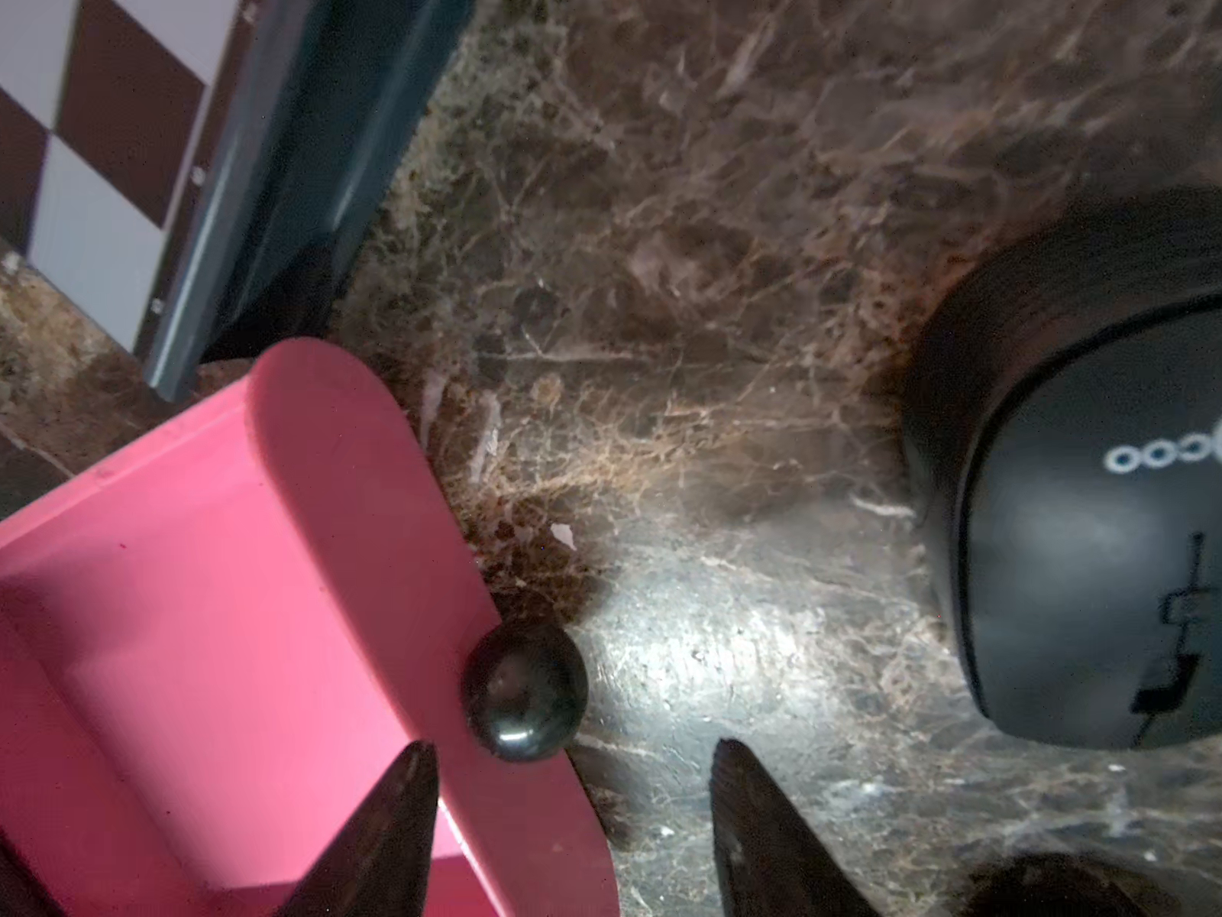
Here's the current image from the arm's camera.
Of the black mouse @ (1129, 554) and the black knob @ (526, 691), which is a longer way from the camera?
the black knob

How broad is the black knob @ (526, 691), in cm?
3 centimetres

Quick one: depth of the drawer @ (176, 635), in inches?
7 inches

